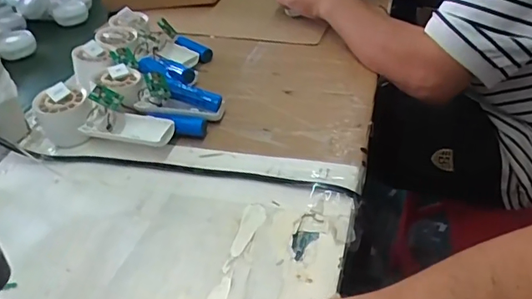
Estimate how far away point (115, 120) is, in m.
0.53
